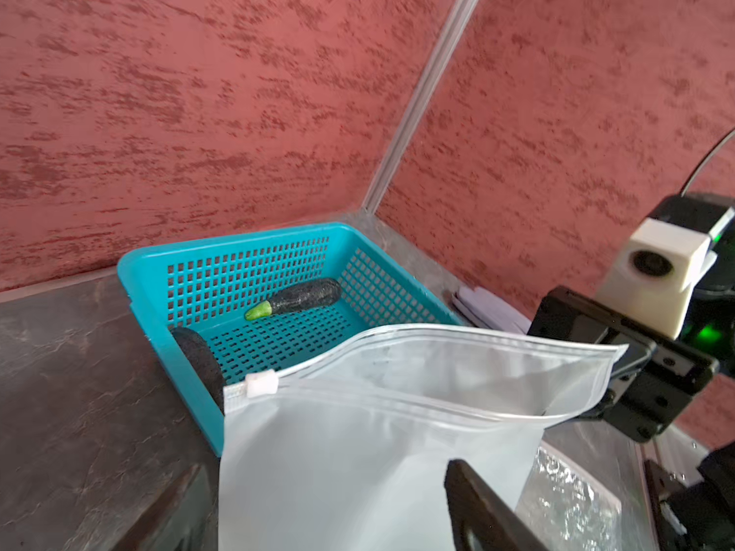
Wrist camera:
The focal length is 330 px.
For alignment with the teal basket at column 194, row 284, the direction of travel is left.
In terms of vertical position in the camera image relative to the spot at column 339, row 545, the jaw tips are further up.
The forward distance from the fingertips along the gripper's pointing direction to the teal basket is 26.7 centimeters.
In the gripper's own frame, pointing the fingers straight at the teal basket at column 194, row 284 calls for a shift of 14.6 centimeters left and 7.1 centimeters down.
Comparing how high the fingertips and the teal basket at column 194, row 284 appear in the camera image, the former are lower.
